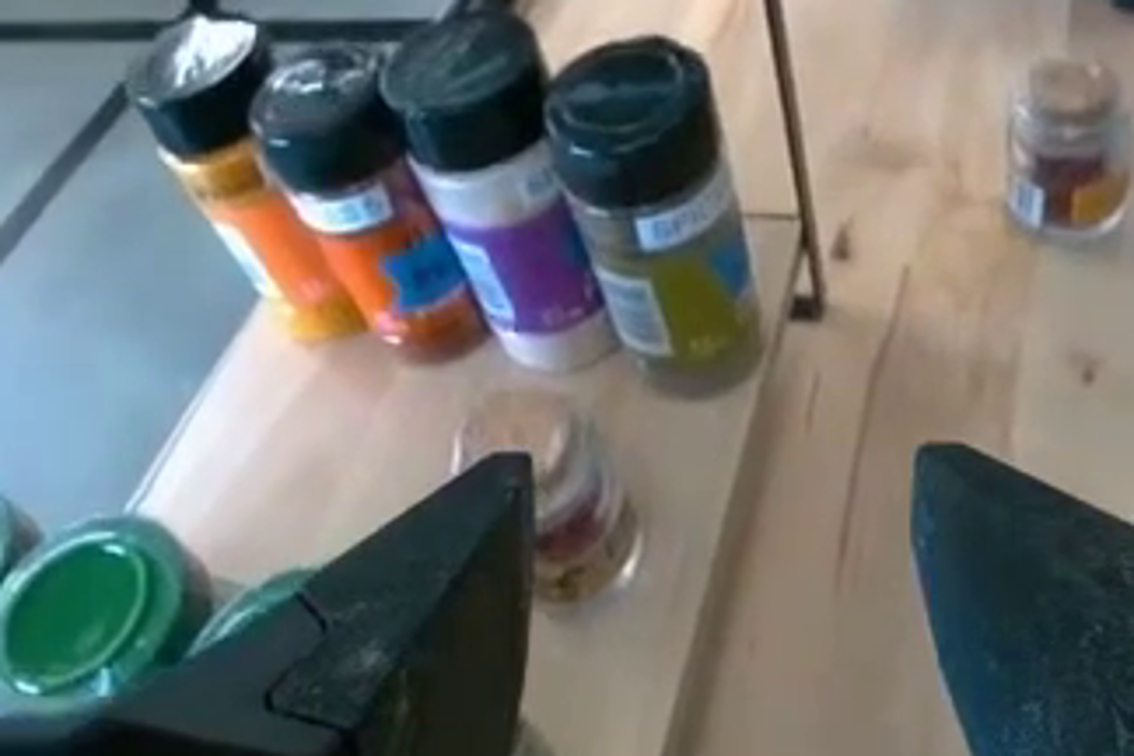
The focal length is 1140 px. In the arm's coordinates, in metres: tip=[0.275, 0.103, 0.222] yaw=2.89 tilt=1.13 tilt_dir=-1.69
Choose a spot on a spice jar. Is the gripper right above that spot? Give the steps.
Spice jar: pixel (467, 75)
Going straight down, the gripper lands: below the picture
Gap right in the picture: about -0.067 m
Gap up in the picture: about 0.184 m
Picture right, in the arm's axes = (cos(yaw), sin(yaw)) = (cos(2.89), sin(2.89)) = (-0.969, 0.249)
Picture up, in the arm's axes = (-sin(yaw), cos(yaw)) = (-0.249, -0.969)
Move = gap right * picture right + gap up * picture up = -0.067 * (-0.969, 0.249) + 0.184 * (-0.249, -0.969) = (0.019, -0.195) m
New position = tip + move = (0.275, 0.103) + (0.019, -0.195) = (0.294, -0.092) m
Distance to move = sqrt(0.019^2 + (-0.195)^2) = 0.196 m
Lined up (within 0.02 m)? 0.196 >= 0.02, so no
